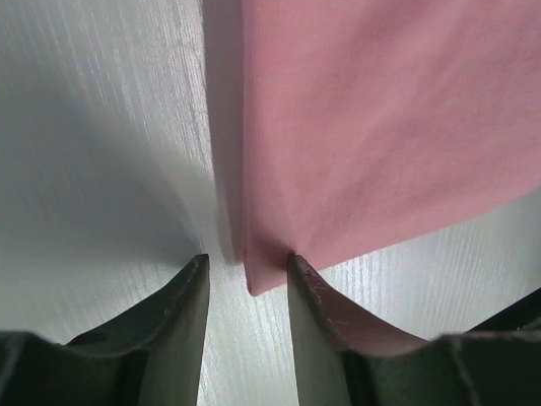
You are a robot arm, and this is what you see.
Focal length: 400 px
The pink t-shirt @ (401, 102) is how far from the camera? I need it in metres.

Estimated at 0.150 m.

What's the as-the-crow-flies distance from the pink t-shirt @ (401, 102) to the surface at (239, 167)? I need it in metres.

Roughly 0.067 m in a straight line.

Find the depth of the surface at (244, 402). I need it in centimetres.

Somewhere near 19.5 cm.

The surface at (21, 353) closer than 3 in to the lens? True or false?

true

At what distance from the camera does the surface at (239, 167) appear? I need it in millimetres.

135 mm.

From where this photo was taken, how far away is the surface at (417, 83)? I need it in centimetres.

That's 15.0 cm.

